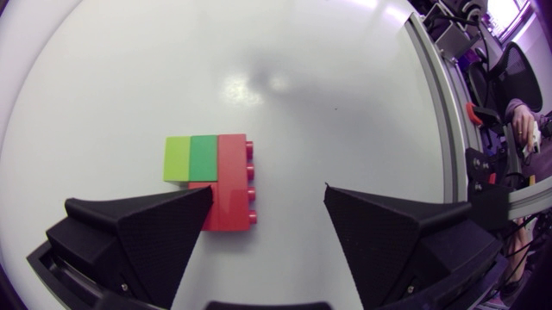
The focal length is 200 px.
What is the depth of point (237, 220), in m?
0.11
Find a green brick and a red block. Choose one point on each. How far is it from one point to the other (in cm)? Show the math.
Green brick: pixel (203, 142), depth: about 12.7 cm
Red block: pixel (235, 149), depth: about 12.8 cm
Gap across the image: about 2.2 cm
Depth gap = 12.8 - 12.7 = 0.1 cm
Total distance = sqrt(gap across the image^2 + depth gap^2) = sqrt(2.2^2 + 0.1^2) = 2.2 cm
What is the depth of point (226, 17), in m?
0.21
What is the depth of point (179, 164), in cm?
12.0
